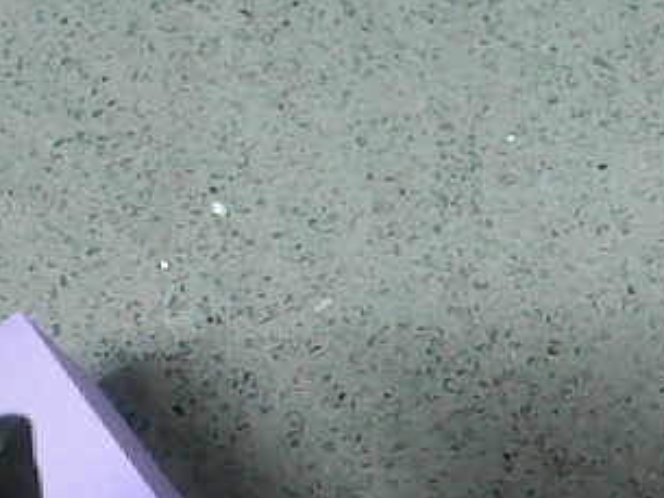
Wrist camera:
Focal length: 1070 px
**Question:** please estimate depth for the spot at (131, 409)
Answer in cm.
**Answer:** 27.7

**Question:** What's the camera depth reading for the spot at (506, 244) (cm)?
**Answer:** 28.7

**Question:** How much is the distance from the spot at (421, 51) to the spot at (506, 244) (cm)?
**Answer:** 6.4

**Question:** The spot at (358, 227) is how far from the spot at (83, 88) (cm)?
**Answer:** 8.9

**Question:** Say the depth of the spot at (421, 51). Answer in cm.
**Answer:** 31.0

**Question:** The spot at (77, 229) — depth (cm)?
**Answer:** 29.5

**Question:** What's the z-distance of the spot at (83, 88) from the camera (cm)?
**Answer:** 31.0

